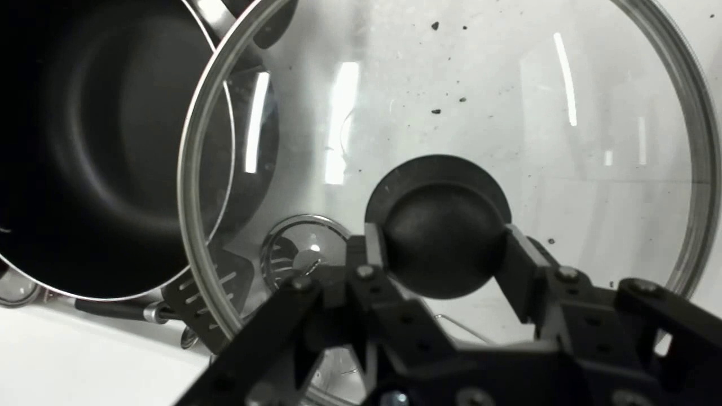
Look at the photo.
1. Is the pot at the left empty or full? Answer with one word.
Empty
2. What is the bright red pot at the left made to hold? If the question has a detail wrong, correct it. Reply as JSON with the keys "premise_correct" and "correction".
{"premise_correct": false, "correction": "The pot at the left is black inside, not bright red."}
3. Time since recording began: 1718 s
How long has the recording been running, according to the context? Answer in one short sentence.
The recording has been running for 1718 seconds.
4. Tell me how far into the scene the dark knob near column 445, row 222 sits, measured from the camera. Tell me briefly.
About 0.155 m.
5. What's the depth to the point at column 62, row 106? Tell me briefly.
0.374 m, roughly.
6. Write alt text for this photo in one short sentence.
A robot gripper reaches over a clear lid, with cookware and utensils on a white surface.
